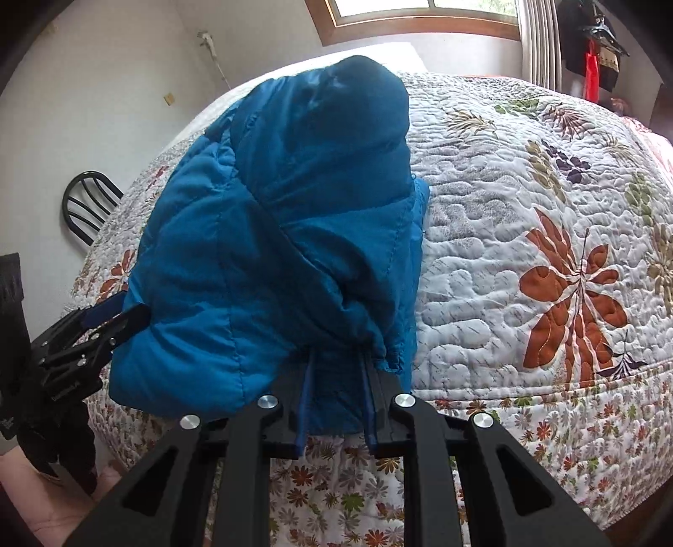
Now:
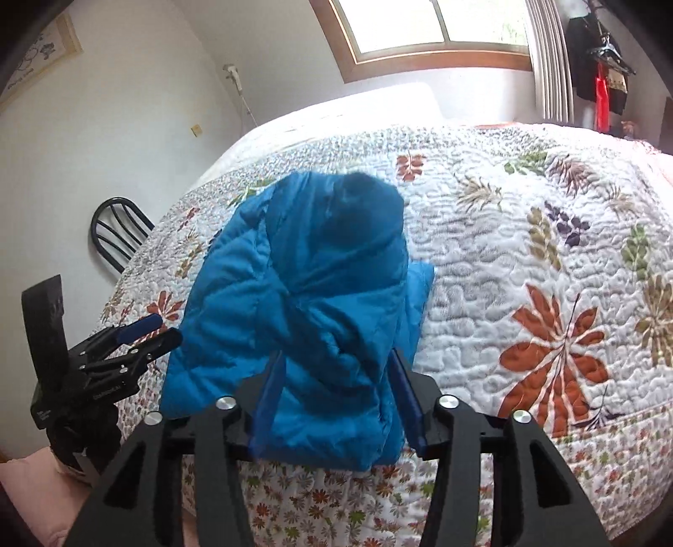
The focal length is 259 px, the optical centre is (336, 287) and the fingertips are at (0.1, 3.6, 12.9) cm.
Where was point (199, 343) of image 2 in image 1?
[155, 288]
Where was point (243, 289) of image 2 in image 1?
[201, 208]
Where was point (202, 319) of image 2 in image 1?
[157, 257]
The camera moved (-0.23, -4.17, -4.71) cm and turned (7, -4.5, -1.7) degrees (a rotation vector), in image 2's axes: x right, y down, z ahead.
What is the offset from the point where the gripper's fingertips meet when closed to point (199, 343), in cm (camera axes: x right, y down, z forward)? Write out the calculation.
In image 1: (155, 288)
Lens distortion: too large to triangulate
Estimated depth ~ 19.2 cm
Right of the camera ~ -11.6 cm
Down from the camera ~ 4.7 cm
From the fingertips = (right, down, depth) - fingertips = (-11.6, 4.7, 19.2) - (0.1, 3.6, 12.9) = (-11.7, 1.1, 6.3) cm
Would closing now pinch that exact spot? no
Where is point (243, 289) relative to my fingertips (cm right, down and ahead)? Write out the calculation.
In image 1: (201, 208)
Lens distortion: too large to triangulate
Estimated depth ~ 19.9 cm
Right of the camera ~ -7.5 cm
Down from the camera ~ 0.2 cm
From the fingertips = (right, down, depth) - fingertips = (-7.5, 0.2, 19.9) - (0.1, 3.6, 12.9) = (-7.6, -3.4, 7.0) cm
Would closing now pinch that exact spot? no
